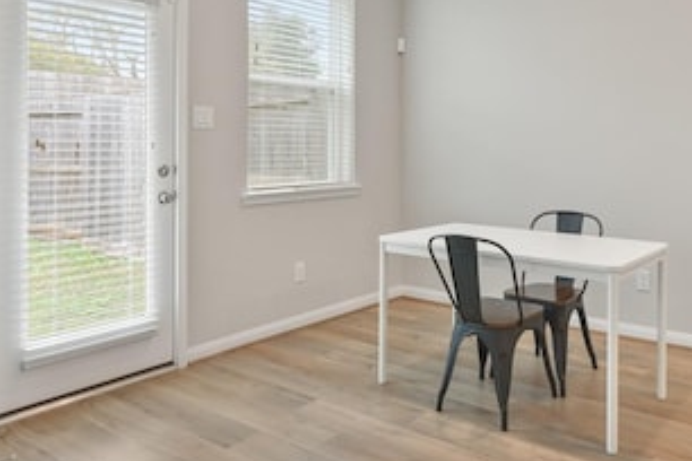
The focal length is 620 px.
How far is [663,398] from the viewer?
2839mm

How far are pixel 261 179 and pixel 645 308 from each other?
2.54 meters

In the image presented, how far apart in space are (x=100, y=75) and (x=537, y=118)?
256 centimetres

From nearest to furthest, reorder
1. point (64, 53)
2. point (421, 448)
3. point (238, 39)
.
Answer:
point (421, 448)
point (64, 53)
point (238, 39)

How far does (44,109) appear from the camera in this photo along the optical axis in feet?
10.2

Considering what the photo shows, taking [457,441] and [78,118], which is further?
[78,118]

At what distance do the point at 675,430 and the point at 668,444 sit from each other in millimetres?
133

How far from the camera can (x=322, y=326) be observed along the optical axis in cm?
439

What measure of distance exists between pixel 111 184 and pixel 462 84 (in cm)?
238

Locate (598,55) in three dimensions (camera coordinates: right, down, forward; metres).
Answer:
(1.60, -1.11, 3.62)

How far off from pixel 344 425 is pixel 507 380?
0.74m

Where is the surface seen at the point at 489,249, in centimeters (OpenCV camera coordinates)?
(67, 8, 280)

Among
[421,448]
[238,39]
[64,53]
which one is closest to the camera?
[421,448]

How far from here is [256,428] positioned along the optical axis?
2967mm

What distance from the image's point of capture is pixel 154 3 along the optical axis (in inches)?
134

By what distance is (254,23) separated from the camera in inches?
154

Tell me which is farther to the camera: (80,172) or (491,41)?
(491,41)

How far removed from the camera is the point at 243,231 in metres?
3.99

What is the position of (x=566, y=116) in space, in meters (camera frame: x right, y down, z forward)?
(1.46, -0.75, 3.85)

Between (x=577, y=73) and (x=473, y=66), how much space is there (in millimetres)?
855

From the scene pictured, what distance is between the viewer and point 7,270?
3132mm

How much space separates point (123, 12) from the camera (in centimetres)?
331

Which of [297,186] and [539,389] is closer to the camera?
[539,389]
